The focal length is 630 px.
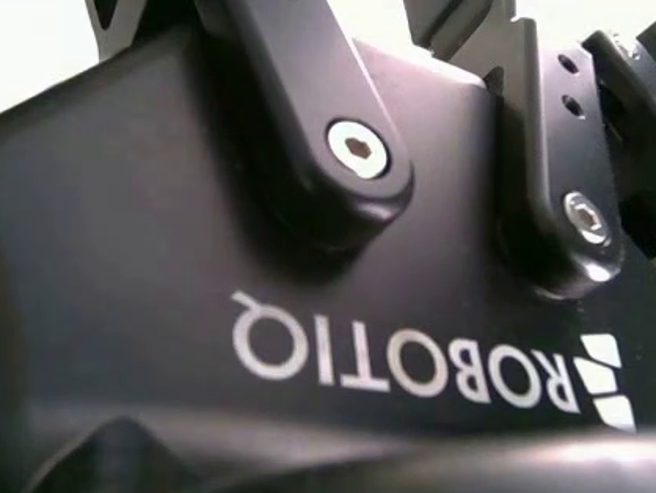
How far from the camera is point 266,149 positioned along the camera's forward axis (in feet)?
0.246

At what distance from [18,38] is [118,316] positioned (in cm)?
20.5

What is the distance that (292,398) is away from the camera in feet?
0.213

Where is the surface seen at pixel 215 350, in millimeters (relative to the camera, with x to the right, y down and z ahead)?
(-11, 10, 64)

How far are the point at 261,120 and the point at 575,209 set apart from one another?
0.154 feet

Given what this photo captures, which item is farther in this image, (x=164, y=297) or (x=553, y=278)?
(x=553, y=278)

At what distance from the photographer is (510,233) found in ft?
0.294

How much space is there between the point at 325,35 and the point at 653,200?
84mm

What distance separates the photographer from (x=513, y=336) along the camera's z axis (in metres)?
0.083

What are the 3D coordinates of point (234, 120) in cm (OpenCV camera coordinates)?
(-1.2, -1.6, 8.0)

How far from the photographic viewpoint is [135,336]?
61mm

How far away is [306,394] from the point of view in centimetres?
6.6

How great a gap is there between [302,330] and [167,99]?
0.110 ft

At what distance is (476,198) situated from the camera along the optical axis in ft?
0.303

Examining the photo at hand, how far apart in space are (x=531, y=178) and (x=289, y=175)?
0.127 ft

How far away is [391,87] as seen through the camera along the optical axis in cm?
9.5

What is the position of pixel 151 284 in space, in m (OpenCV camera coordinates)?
(-0.018, 0.004, 0.064)

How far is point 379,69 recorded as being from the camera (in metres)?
0.096

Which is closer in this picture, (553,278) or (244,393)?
(244,393)
